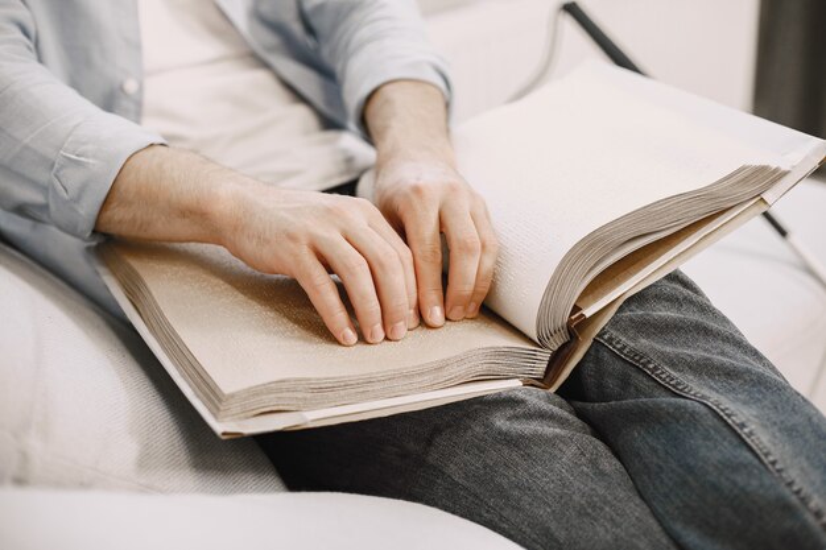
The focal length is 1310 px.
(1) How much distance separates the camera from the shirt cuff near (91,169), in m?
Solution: About 1.006 m.
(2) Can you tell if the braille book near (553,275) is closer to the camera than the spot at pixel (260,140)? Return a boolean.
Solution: True
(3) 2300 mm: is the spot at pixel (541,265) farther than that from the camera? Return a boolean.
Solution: False
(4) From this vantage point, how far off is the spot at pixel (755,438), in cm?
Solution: About 86.2 cm.
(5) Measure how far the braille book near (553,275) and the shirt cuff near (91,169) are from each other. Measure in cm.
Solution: About 36.6 cm.
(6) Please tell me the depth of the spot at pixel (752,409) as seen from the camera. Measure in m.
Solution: About 0.885 m.
